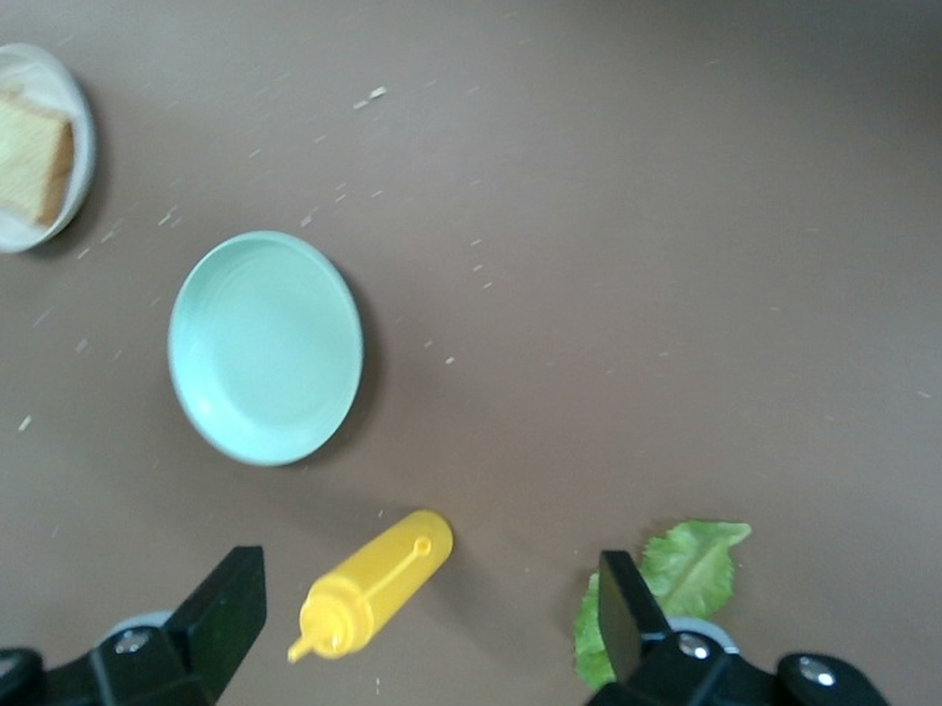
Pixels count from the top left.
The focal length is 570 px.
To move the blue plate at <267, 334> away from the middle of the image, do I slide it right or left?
left

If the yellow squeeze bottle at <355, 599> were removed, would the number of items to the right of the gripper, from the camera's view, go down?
no

